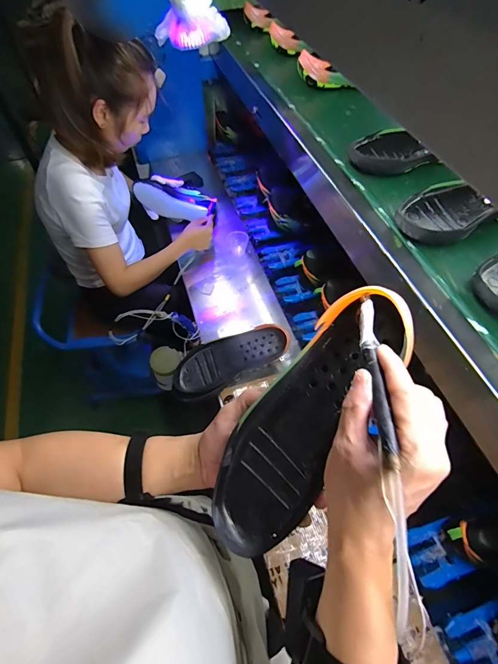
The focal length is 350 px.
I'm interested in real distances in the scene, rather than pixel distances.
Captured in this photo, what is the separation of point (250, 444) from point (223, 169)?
1371mm

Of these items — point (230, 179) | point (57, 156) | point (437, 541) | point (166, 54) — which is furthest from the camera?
point (230, 179)

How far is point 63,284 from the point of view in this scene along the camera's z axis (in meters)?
1.69

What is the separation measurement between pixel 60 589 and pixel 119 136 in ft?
2.90

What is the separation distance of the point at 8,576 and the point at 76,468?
195mm

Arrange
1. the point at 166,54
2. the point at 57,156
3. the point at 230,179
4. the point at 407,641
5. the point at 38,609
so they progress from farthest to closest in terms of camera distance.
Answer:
the point at 230,179 > the point at 166,54 > the point at 57,156 > the point at 407,641 > the point at 38,609

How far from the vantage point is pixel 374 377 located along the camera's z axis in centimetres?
27.1

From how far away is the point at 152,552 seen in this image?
0.30 m

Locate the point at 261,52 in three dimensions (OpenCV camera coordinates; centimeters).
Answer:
(3.7, -84.8, 106.5)

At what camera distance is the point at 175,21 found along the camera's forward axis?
737 mm

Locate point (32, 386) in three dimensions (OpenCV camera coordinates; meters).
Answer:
(-1.136, 0.288, 1.781)

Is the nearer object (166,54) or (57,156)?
(57,156)

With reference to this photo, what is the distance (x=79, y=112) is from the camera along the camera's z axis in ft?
2.48

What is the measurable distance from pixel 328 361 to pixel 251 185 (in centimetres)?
119.9

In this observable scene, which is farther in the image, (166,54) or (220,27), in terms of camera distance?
(166,54)

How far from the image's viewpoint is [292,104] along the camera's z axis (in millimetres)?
824

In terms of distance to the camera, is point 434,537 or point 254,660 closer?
point 254,660

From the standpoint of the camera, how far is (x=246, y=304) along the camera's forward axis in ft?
3.26

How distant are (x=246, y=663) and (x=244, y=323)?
72.0cm

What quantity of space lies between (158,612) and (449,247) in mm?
589

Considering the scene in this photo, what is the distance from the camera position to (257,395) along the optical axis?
0.37m

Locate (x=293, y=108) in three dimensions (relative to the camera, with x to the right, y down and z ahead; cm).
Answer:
(10.3, -52.3, 82.3)

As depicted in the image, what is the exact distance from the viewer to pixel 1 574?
20.2 cm
